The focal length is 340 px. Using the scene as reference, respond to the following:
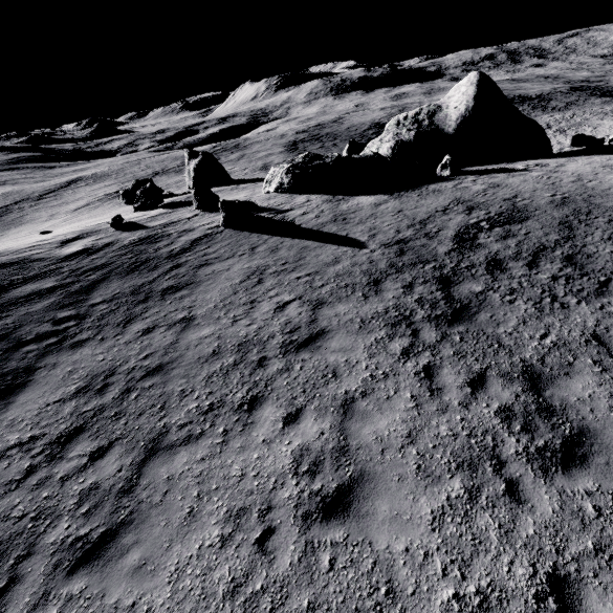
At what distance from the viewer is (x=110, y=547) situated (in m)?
5.60

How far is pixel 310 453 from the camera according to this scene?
21.4 feet

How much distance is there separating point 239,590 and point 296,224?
13.9m

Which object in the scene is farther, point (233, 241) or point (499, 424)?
point (233, 241)

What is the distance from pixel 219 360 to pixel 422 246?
8.63 metres

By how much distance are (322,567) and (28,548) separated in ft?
16.6

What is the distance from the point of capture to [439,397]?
7169mm

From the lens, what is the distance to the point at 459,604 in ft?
14.6

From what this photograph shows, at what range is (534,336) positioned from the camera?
8240 millimetres

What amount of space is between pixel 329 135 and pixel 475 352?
67.1 meters

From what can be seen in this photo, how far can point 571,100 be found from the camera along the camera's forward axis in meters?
64.6

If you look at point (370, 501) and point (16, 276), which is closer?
point (370, 501)

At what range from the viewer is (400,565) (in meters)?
4.88

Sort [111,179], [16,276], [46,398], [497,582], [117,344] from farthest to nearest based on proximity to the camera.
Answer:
[111,179], [16,276], [117,344], [46,398], [497,582]

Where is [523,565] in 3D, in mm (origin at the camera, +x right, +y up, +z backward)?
(3035, -3619, -4683)

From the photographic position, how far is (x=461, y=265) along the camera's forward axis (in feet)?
37.3

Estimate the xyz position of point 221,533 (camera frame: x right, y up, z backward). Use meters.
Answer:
(-1.40, -3.76, -5.55)

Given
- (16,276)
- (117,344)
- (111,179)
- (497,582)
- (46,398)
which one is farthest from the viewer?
(111,179)

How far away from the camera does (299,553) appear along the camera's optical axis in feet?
17.0

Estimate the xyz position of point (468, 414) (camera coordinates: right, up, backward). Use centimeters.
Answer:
(328, -217, -675)

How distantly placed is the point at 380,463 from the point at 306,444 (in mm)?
1467

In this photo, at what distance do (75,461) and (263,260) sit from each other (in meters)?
8.72

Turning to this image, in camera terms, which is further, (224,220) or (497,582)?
(224,220)
